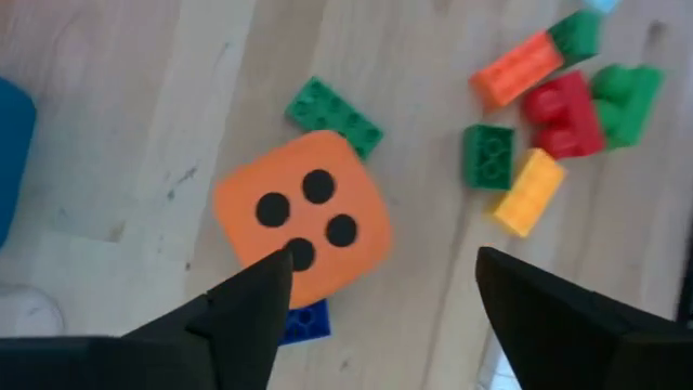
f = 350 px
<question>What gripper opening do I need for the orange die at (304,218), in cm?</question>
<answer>8 centimetres</answer>
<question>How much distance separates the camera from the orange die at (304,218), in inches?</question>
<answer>7 inches</answer>
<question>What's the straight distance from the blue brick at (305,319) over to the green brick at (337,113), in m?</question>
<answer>0.14 metres</answer>
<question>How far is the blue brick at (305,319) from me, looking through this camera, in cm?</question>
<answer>24 centimetres</answer>
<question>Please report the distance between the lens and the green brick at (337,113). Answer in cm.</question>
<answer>24 centimetres</answer>
